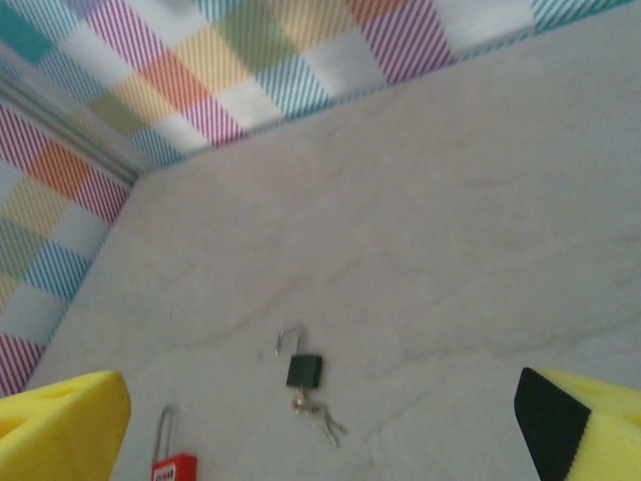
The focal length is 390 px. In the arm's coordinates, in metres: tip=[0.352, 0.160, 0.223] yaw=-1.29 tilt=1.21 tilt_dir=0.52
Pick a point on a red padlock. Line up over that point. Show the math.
Red padlock: pixel (178, 466)
Spot straight below the gripper: below the image
Gap right in the image ≈ -0.268 m
Gap up in the image ≈ 0.034 m
Image right, in the arm's axes = (cos(yaw), sin(yaw)) = (cos(-1.29), sin(-1.29)) = (0.277, -0.961)
Image up, in the arm's axes = (-sin(yaw), cos(yaw)) = (0.961, 0.277)
Move = gap right * image right + gap up * image up = -0.268 * (0.277, -0.961) + 0.034 * (0.961, 0.277) = (-0.042, 0.267) m
Target = tip + move = (0.352, 0.160) + (-0.042, 0.267) = (0.310, 0.427) m
Length of the move = sqrt((-0.042)^2 + 0.267^2) = 0.270 m
Lined up before moving (within 0.02 m)? 0.270 >= 0.02, so no
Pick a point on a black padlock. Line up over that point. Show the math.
Black padlock: pixel (305, 366)
Spot straight below the gripper: below the image
Gap right in the image ≈ -0.135 m
Gap up in the image ≈ 0.100 m
Image right, in the arm's axes = (cos(yaw), sin(yaw)) = (cos(-1.29), sin(-1.29)) = (0.277, -0.961)
Image up, in the arm's axes = (-sin(yaw), cos(yaw)) = (0.961, 0.277)
Move = gap right * image right + gap up * image up = -0.135 * (0.277, -0.961) + 0.100 * (0.961, 0.277) = (0.059, 0.157) m
Target = tip + move = (0.352, 0.160) + (0.059, 0.157) = (0.411, 0.317) m
Length of the move = sqrt(0.059^2 + 0.157^2) = 0.168 m
Lined up before moving (within 0.02 m)? 0.168 >= 0.02, so no
